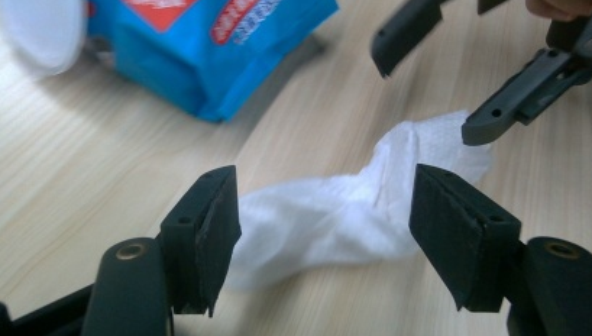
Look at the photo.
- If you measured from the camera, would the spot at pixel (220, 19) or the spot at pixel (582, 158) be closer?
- The spot at pixel (220, 19).
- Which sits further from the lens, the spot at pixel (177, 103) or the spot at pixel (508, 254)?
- The spot at pixel (177, 103).
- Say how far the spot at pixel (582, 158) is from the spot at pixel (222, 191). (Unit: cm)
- 23.0 cm.
